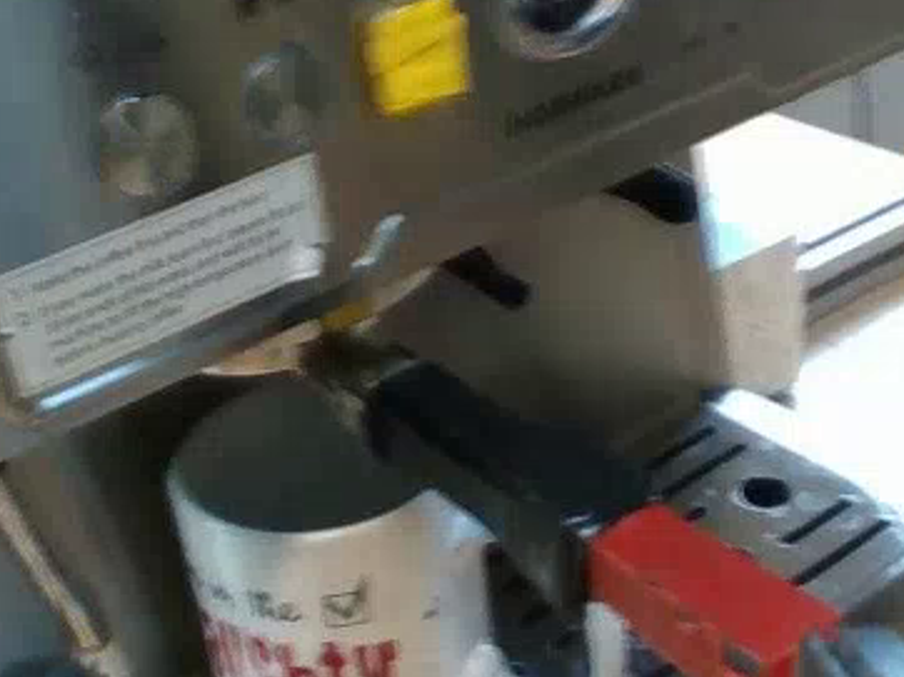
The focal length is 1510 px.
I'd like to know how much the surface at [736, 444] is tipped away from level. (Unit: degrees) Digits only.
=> 5
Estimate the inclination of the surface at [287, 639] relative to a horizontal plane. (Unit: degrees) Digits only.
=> 86
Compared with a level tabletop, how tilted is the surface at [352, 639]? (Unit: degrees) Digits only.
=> 89
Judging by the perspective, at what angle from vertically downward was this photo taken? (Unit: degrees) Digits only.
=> 61
